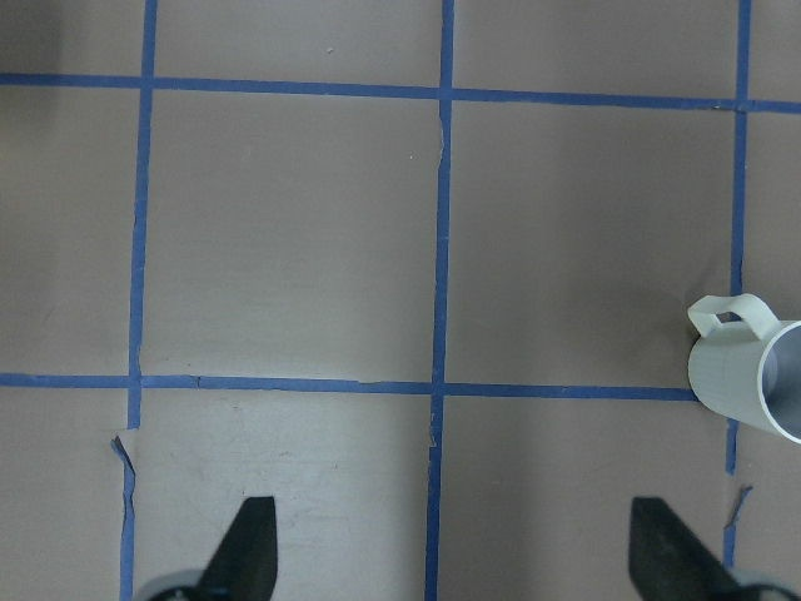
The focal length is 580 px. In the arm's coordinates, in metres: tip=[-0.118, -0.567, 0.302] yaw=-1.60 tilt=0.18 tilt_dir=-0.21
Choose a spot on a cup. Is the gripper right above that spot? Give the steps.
Cup: pixel (744, 362)
Where the gripper would land: (410, 399)
Offset right in the image ≈ 0.225 m
Offset up in the image ≈ 0.029 m
Image right, in the arm's axes = (cos(yaw), sin(yaw)) = (cos(-1.60), sin(-1.60)) = (-0.029, -1.000)
Image up, in the arm's axes = (-sin(yaw), cos(yaw)) = (1.000, -0.029)
Move = offset right × image right + offset up × image up = 0.225 × (-0.029, -1.000) + 0.029 × (1.000, -0.029) = (0.022, -0.226) m
Target = tip + move = (-0.118, -0.567) + (0.022, -0.226) = (-0.096, -0.793) m
Length of the move = √(0.022² + (-0.226)²) = 0.227 m
Lined up (within 0.02 m)? 0.227 ≥ 0.02, so no
